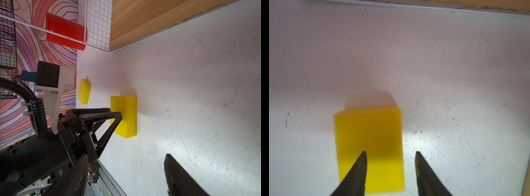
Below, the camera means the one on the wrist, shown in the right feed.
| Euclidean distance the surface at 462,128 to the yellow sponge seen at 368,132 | 12.7 cm |
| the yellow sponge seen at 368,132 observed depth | 11.1 cm |
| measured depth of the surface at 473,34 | 14.8 cm |
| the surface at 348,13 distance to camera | 12.4 cm |
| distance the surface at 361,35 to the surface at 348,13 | 2.7 cm |
